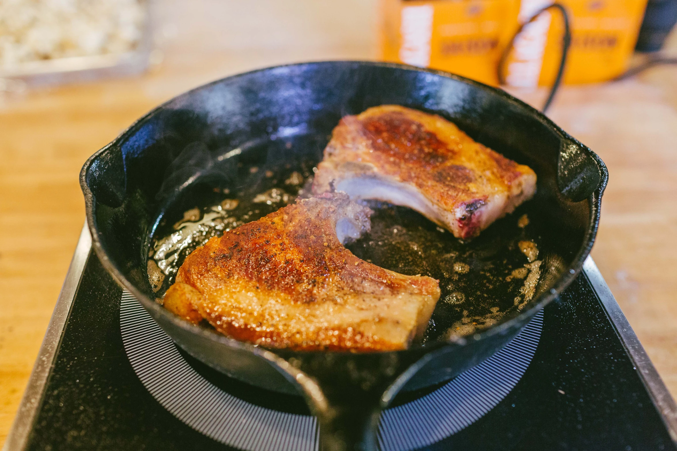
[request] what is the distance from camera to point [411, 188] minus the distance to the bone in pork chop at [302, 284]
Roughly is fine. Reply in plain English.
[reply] The depth gap between the bone in pork chop at [302, 284] and the farther point [411, 188] is 8 cm.
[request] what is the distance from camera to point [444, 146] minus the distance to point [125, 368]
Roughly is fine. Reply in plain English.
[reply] The depth gap between point [125, 368] and the farther point [444, 146] is 9 cm.
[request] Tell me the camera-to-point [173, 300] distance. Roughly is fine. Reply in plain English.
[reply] From the viewpoint of this photo, point [173, 300] is 28 cm away.
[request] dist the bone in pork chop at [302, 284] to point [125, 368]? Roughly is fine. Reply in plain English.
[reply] A string stretched from the bone in pork chop at [302, 284] to point [125, 368] would measure 11 cm.
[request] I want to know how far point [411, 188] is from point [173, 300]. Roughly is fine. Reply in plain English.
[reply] Between point [411, 188] and point [173, 300], the distance is 18 cm.
